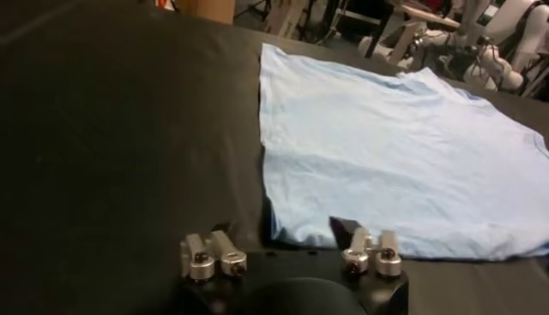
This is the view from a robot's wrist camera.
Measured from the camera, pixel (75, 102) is 11.9 inches away.
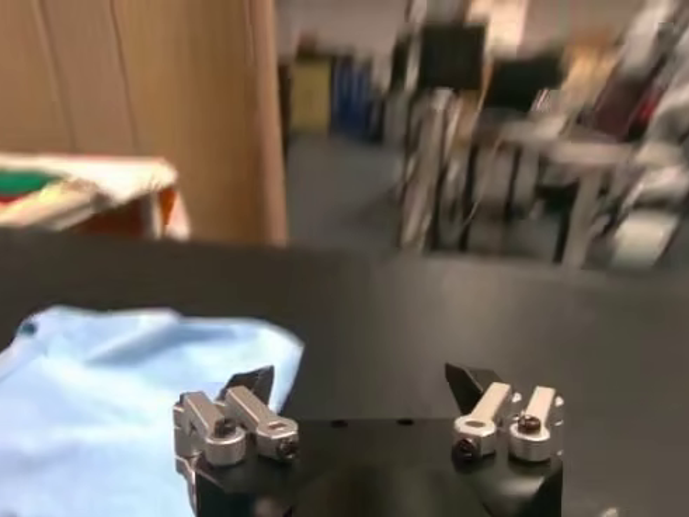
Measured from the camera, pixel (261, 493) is 5.1 inches away.
